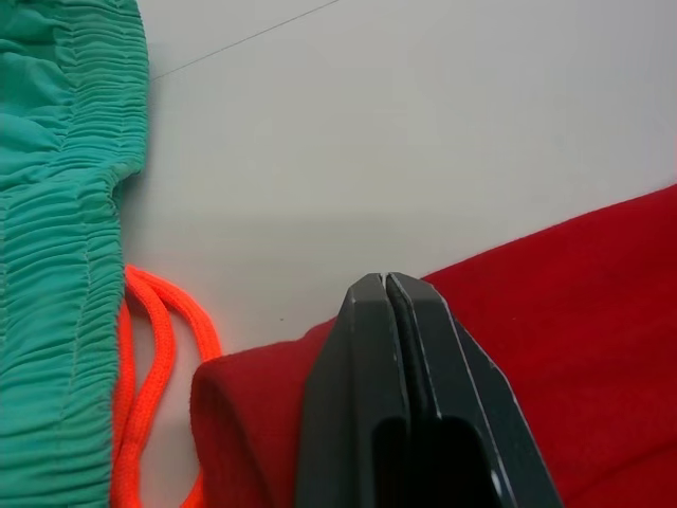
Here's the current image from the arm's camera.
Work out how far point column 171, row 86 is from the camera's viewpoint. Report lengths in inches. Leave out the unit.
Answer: 6.9
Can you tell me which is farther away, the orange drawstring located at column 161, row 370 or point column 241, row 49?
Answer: point column 241, row 49
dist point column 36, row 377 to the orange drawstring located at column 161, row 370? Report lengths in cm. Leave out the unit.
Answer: 2.5
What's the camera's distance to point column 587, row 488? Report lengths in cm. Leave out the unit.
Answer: 7.4
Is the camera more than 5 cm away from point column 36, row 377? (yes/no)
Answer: yes
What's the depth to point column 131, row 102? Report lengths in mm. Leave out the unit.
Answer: 148
